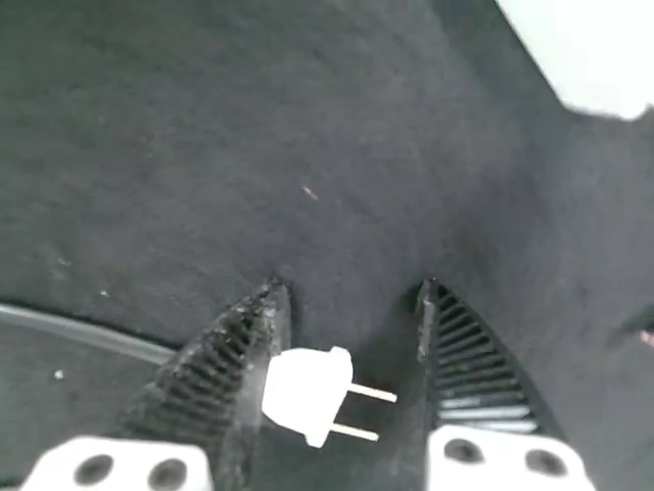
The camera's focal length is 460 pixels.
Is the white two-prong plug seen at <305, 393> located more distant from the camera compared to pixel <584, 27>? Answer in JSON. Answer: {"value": true}
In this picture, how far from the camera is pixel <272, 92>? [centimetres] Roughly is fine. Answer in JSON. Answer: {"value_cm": 9}
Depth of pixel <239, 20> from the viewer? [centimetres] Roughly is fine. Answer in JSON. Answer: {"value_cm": 9}
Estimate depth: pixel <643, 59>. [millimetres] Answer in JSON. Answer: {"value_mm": 82}
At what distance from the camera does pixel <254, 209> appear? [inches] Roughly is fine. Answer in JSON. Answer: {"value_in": 4}
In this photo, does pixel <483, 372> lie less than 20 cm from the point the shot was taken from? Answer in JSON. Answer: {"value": true}
